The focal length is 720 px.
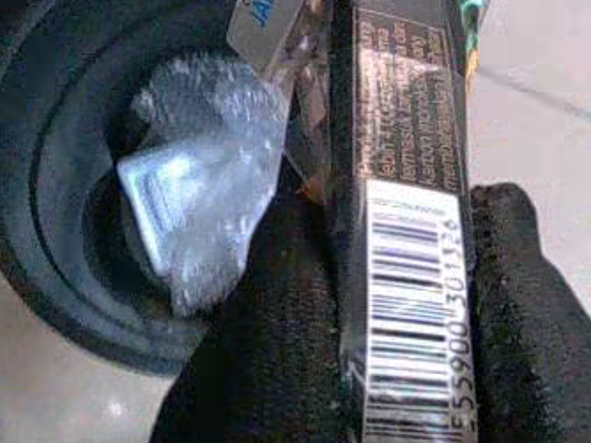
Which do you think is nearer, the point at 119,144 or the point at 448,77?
the point at 448,77

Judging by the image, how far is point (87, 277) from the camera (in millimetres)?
471

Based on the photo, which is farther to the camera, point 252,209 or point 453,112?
point 252,209

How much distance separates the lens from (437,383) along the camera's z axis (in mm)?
66

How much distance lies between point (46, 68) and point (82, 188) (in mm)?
128

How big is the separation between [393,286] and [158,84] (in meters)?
0.470

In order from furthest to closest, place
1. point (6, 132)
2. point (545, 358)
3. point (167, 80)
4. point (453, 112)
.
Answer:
point (167, 80) > point (6, 132) > point (453, 112) > point (545, 358)

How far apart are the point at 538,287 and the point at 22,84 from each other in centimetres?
38.8

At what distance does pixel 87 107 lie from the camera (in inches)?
19.32

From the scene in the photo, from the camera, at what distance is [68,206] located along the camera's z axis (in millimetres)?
498

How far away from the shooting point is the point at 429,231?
73 millimetres

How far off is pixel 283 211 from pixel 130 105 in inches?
18.64

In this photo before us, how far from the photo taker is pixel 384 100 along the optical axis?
0.266 feet

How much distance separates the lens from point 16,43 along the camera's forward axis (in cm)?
38.6

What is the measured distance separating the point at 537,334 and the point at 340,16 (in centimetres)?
4.8

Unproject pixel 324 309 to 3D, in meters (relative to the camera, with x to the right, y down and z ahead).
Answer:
(0.003, 0.008, 0.067)

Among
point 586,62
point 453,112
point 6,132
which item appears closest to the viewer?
point 453,112

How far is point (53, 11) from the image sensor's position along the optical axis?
15.41 inches

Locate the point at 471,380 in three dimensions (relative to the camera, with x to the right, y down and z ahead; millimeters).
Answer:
(16, 15, 66)

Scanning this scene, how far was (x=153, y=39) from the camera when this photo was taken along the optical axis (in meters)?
0.482

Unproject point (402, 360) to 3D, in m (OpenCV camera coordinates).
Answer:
(0.010, 0.013, 0.066)

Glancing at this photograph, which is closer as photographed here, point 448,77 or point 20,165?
point 448,77

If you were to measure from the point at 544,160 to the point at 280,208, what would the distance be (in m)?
0.624
